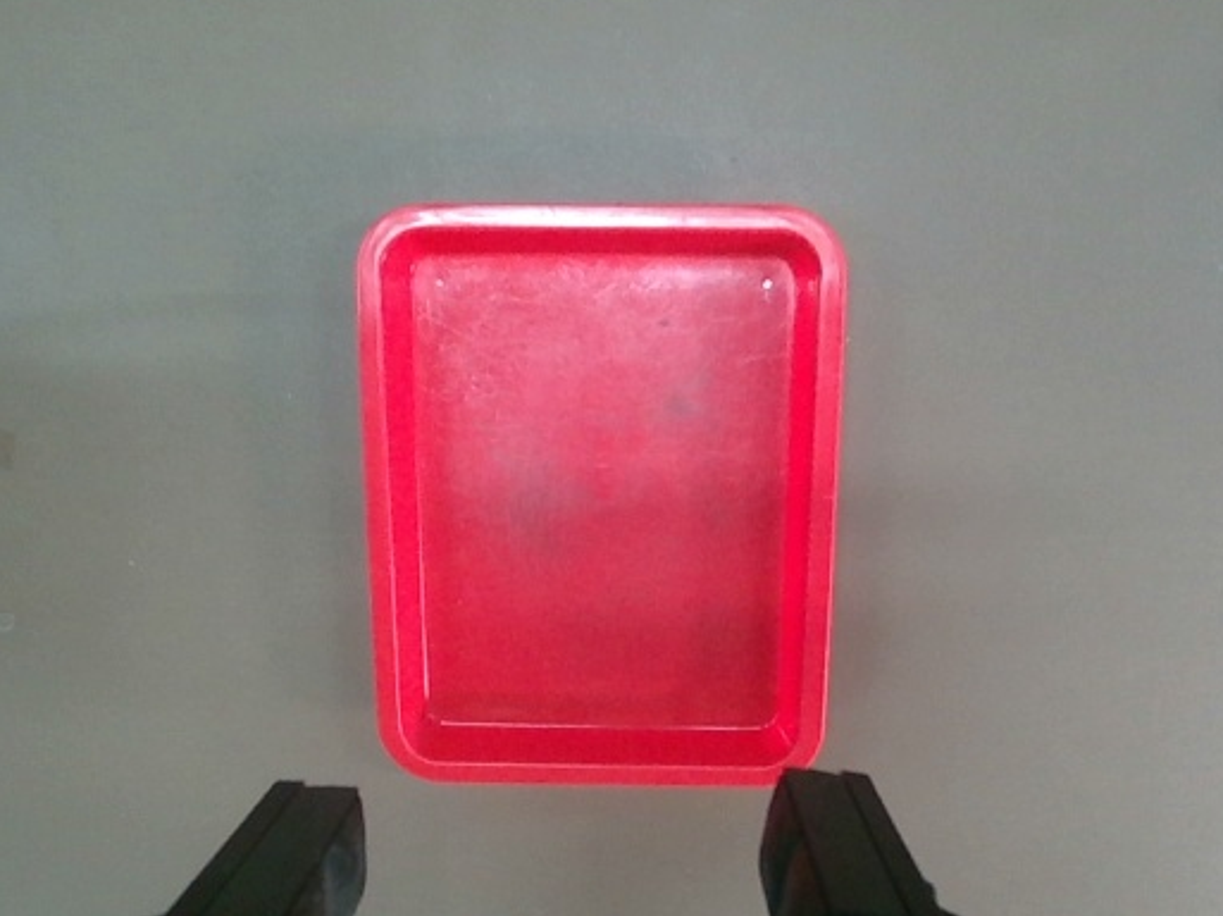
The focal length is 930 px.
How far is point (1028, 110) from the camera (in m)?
0.506
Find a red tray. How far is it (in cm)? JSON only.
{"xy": [606, 385], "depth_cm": 54.0}
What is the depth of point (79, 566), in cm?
56.9
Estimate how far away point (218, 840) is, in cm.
60.5
